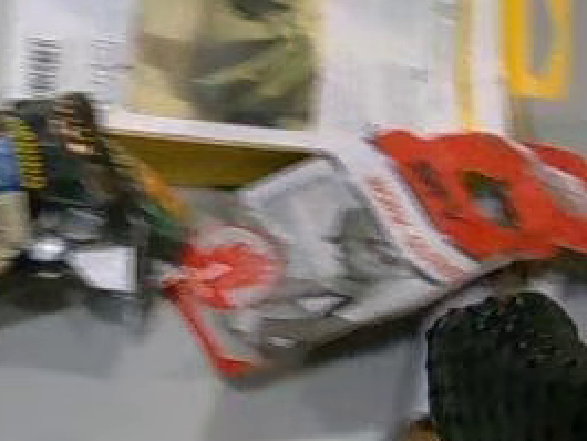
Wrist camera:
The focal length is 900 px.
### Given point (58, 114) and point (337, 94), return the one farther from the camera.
Point (337, 94).

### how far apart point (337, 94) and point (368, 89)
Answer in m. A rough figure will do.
About 0.01 m.

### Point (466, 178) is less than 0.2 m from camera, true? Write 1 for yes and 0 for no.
0

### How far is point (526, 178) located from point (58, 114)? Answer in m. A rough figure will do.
About 0.12 m.

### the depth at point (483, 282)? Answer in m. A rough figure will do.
About 0.23 m.

